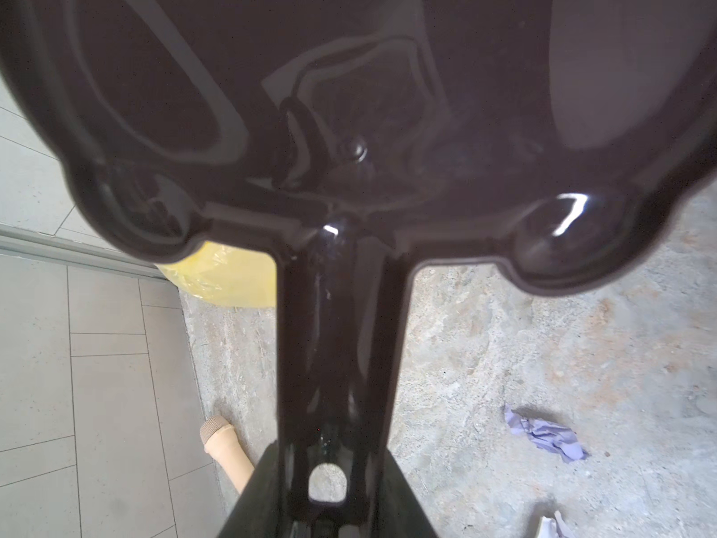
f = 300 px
(1) Depth reading at point [549, 454]?
a. 304mm
b. 166mm
Solution: a. 304mm
(2) Which sits further from the lens, point [470, 289] or point [314, 506]?
a. point [470, 289]
b. point [314, 506]
Solution: a. point [470, 289]
(3) Estimate the distance between the camera and point [584, 308].
a. 1163mm
b. 755mm
c. 490mm
d. 318mm
Solution: d. 318mm
